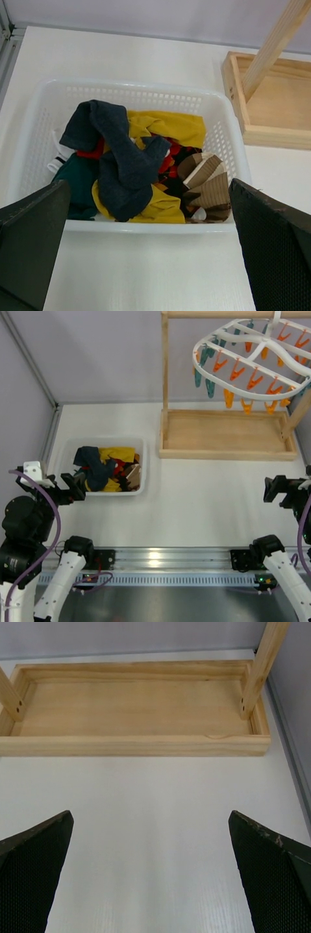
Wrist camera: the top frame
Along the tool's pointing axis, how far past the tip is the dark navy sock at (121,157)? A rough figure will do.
17 cm

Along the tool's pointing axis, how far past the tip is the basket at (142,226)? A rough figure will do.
7 cm

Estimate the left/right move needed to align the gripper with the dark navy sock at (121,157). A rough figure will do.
4 cm left

